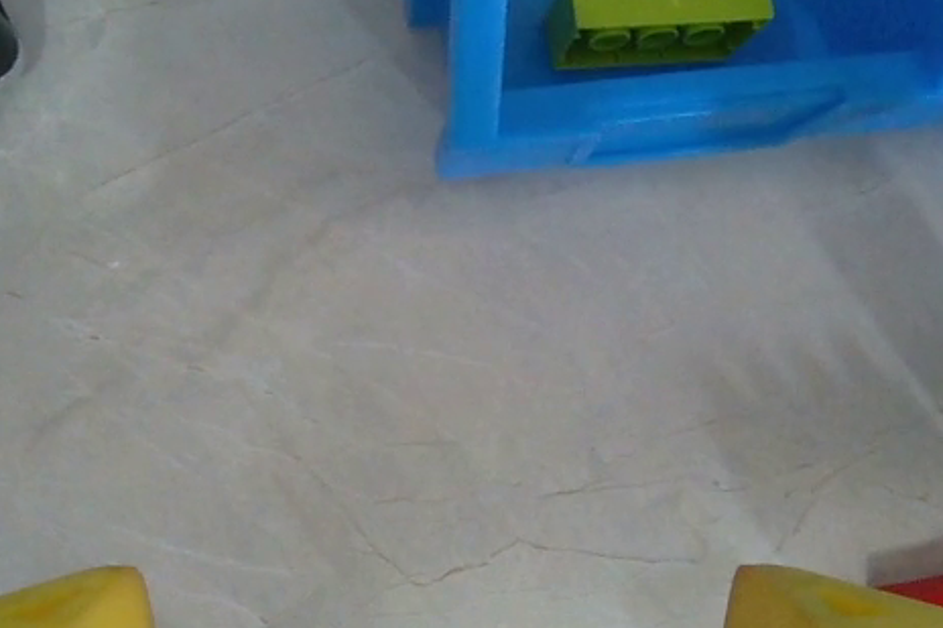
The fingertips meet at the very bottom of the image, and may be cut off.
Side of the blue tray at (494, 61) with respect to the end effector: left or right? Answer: right
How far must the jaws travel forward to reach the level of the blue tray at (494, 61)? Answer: 128 millimeters
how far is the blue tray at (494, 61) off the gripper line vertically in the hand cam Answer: up: 42 millimeters
